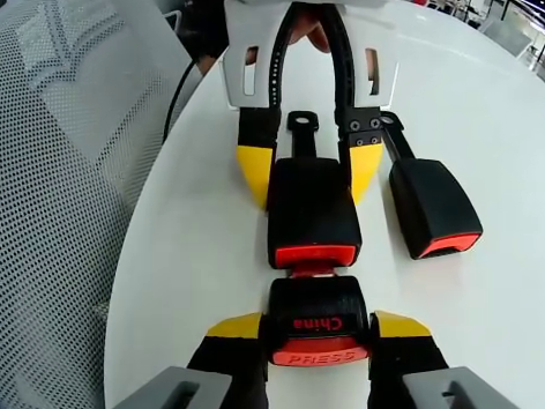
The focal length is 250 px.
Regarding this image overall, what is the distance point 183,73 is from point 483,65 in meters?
0.573

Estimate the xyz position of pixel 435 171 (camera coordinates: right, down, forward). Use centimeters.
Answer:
(11.2, -2.4, 14.1)

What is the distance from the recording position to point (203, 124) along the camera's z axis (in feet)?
0.745

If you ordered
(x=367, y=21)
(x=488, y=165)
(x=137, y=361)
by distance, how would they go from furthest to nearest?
(x=488, y=165) → (x=137, y=361) → (x=367, y=21)

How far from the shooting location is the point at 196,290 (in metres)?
0.139

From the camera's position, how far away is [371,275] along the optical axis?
0.135 m

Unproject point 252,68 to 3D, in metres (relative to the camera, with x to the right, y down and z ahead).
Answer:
(-0.013, -0.070, 0.113)

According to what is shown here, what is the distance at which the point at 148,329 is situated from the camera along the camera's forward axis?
0.124m

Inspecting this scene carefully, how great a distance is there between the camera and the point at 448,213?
12.0 cm

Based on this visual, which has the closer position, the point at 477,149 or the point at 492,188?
the point at 492,188

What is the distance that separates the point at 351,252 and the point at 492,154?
0.216m

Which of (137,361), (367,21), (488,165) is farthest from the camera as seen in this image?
(488,165)

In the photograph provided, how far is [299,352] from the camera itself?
0.302 feet

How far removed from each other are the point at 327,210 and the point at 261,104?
6.6cm

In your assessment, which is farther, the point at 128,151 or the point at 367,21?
the point at 128,151

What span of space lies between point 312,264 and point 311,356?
1.98 inches

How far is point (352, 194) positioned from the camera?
0.480 feet

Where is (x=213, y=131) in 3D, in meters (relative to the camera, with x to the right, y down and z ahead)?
(-0.057, -0.069, 0.219)

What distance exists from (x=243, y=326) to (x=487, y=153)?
0.277 metres

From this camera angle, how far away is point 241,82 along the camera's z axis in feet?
0.373

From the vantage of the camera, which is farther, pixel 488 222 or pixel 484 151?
pixel 484 151

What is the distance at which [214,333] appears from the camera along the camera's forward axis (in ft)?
0.287

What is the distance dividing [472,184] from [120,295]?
0.296 m
